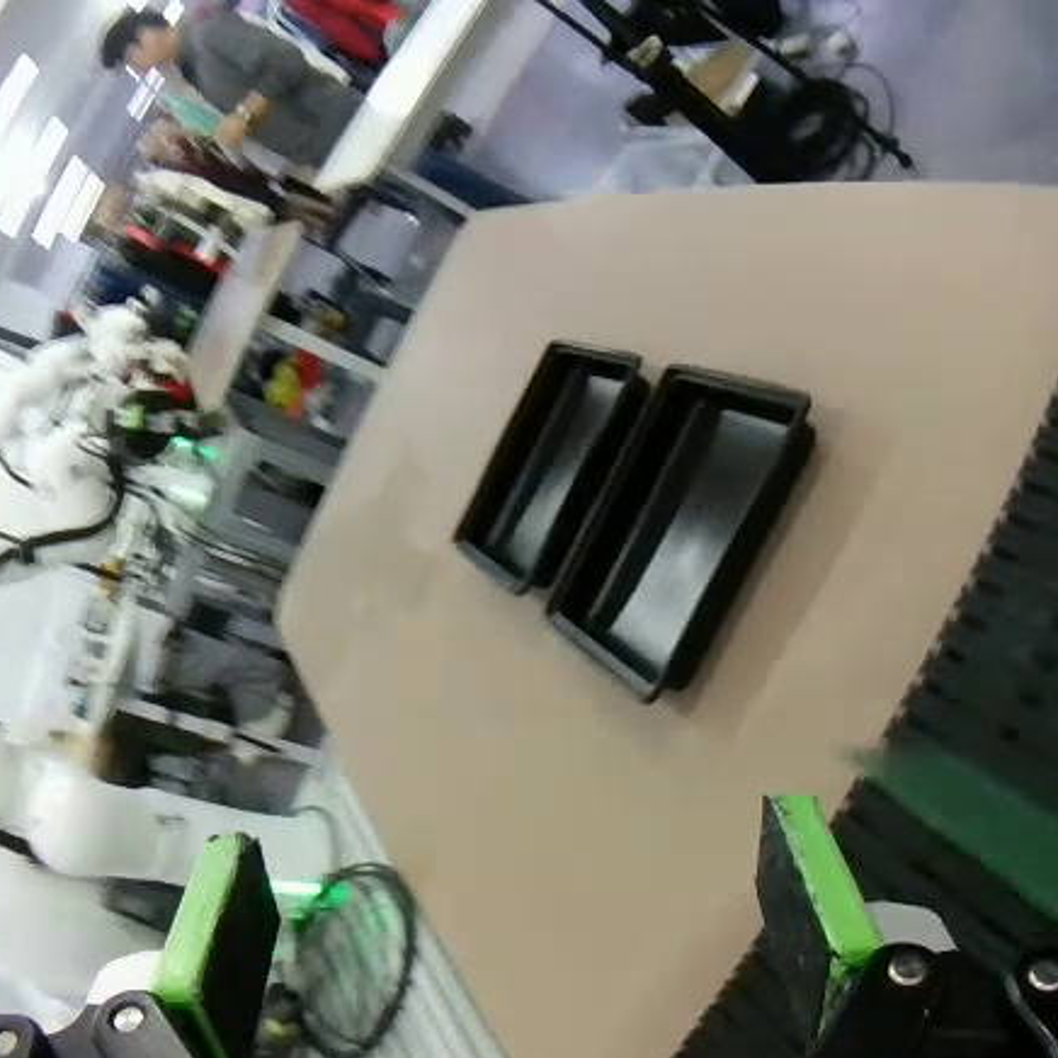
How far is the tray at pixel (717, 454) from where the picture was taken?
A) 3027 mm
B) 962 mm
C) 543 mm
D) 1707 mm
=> C
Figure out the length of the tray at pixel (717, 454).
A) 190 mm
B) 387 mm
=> A
